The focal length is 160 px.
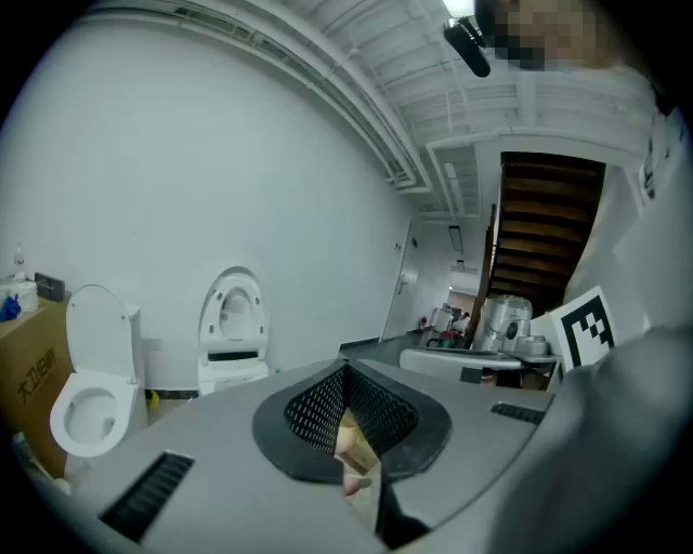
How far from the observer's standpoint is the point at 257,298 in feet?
3.215

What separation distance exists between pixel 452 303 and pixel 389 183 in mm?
4012

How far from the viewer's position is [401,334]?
293.3 cm

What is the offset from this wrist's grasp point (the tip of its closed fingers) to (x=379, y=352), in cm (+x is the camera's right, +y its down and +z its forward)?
(46.2, 95.0, 195.1)

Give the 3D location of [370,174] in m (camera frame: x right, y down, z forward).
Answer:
(0.309, -1.225, 1.727)

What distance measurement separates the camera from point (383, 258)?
2127 millimetres

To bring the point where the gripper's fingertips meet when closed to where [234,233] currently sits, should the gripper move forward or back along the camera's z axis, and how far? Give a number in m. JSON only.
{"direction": "forward", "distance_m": 0.781}

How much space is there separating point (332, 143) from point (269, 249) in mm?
1178

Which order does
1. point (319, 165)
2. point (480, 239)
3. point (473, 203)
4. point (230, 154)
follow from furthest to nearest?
point (480, 239) → point (473, 203) → point (319, 165) → point (230, 154)

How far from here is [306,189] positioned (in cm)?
120.3

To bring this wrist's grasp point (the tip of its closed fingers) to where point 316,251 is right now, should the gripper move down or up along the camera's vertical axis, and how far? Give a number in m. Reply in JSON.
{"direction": "up", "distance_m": 0.279}

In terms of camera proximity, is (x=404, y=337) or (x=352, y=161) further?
(x=404, y=337)

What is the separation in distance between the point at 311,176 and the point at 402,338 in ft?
9.838

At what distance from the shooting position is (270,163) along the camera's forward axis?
3.138ft

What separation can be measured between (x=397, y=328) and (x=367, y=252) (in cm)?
164.9

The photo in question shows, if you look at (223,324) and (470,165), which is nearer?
(223,324)

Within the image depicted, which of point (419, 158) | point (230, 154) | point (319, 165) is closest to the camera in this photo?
point (230, 154)

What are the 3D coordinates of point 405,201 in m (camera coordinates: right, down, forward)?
(0.969, -1.219, 2.371)

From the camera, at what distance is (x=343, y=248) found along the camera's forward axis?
1.584 m

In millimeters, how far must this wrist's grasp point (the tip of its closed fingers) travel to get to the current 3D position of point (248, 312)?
1042

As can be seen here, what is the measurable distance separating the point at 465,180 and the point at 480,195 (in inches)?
12.74

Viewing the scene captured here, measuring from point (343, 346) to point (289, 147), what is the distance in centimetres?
200.0

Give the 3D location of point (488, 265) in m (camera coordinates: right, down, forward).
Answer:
(2.479, -0.214, 2.265)

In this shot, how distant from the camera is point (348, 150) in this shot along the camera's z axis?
143.0 centimetres

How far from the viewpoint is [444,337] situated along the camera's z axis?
89.38 inches

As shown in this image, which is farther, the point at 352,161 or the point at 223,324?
the point at 352,161

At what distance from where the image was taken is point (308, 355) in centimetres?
144.1
